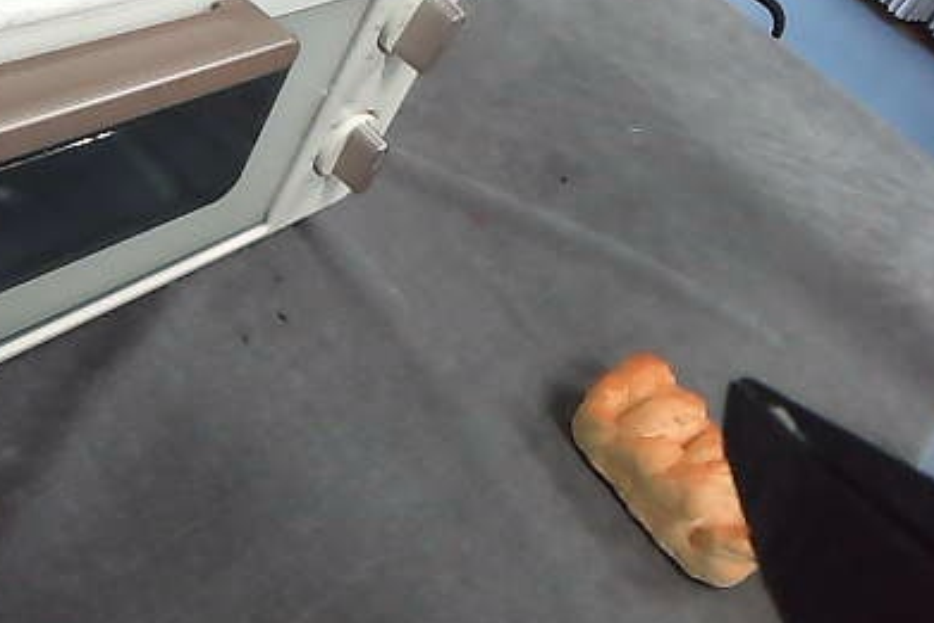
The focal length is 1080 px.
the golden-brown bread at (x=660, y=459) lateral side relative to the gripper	Right
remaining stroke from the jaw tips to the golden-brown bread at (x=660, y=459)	309 millimetres
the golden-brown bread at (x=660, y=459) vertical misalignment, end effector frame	231 millimetres down
